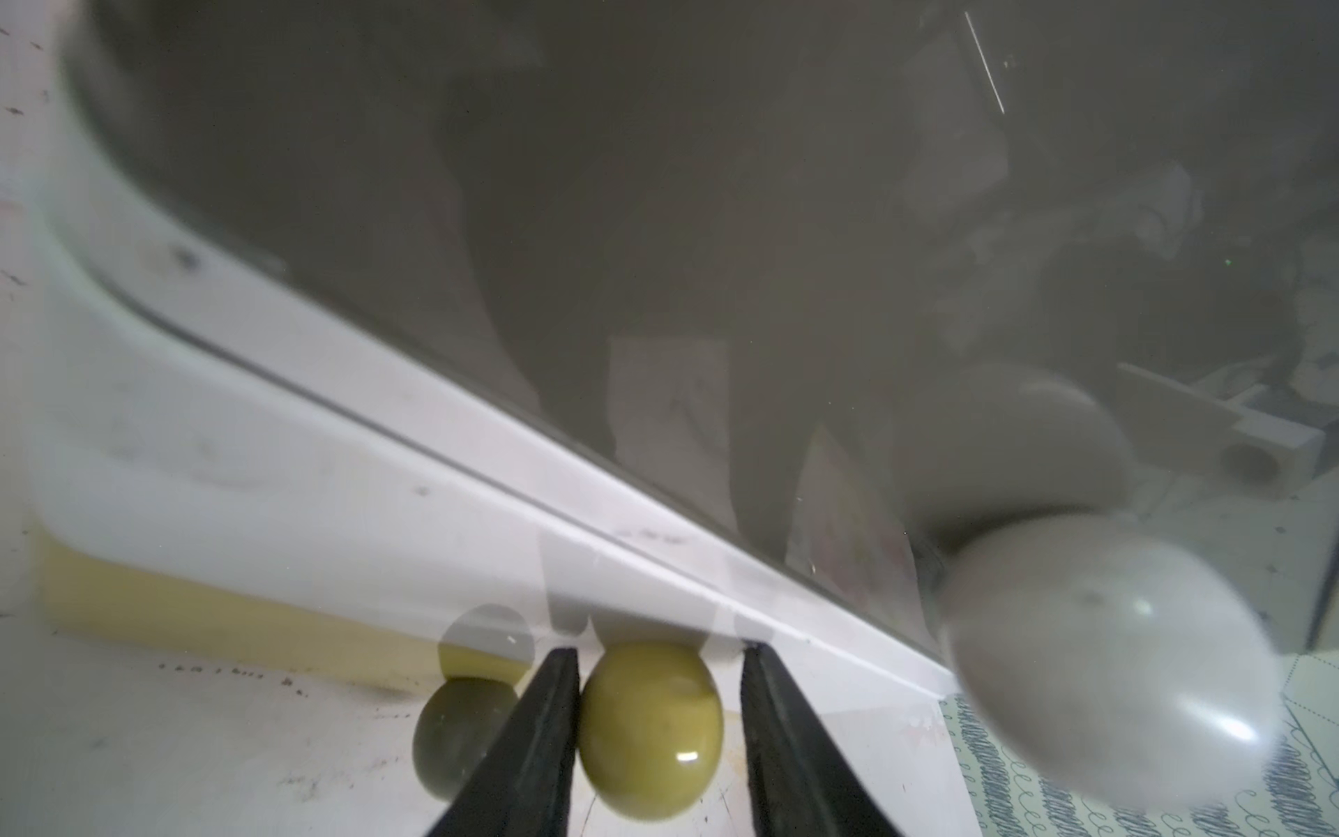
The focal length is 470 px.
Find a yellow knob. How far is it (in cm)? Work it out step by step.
Location: (650, 732)
Endpoints: (579, 726), (723, 736)
Size in the image = sqrt((723 - 579)^2 + (736 - 726)^2) = 144 px
Actual size: about 2.6 cm
Distance = focal length * actual size / size in the image = 470 * 2.6 / 144 = 8.5 cm
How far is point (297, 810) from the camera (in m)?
0.125
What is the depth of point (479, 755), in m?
0.117
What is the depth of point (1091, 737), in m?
0.045
